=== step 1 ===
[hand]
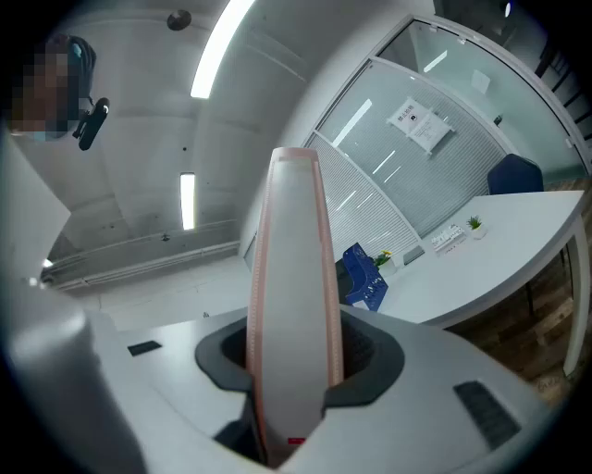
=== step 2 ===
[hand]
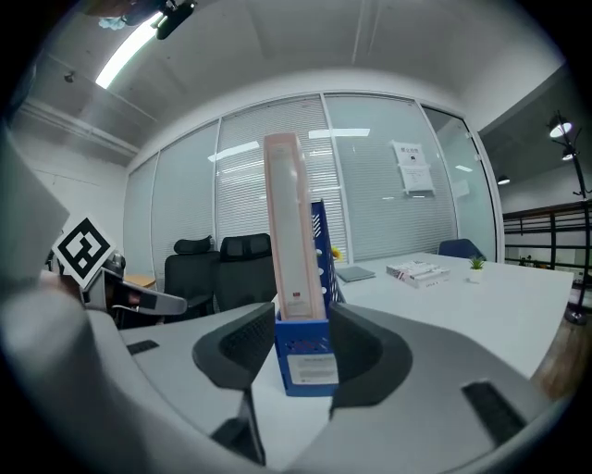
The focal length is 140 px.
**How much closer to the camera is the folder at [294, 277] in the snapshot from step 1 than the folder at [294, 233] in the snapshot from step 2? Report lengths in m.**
0.05

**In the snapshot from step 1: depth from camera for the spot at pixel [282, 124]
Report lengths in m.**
1.72

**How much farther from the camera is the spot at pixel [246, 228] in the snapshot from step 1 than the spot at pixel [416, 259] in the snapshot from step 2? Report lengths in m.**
2.27

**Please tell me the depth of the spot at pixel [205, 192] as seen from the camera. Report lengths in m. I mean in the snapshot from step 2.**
1.11

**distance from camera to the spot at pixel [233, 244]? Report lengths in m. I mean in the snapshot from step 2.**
0.83

